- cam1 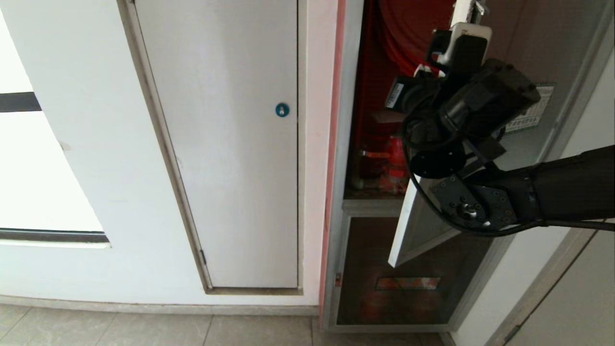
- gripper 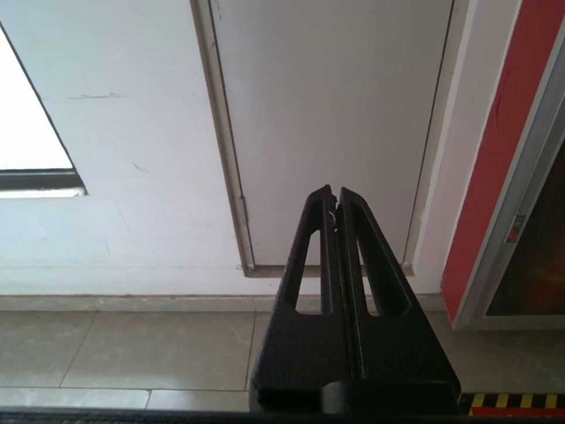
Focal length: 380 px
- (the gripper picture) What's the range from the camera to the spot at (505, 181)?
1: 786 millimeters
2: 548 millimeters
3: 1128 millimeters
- 1
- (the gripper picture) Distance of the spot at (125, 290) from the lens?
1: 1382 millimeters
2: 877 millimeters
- 1
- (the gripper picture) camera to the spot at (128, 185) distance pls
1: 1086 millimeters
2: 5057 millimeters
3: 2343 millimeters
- 1
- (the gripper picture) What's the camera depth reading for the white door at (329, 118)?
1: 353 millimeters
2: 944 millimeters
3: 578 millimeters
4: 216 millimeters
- 2
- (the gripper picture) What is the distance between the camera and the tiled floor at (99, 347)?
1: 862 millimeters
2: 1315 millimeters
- 2
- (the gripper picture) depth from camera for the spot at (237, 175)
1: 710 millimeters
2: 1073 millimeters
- 2
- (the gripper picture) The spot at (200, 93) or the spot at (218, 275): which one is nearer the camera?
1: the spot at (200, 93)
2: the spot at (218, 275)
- 1
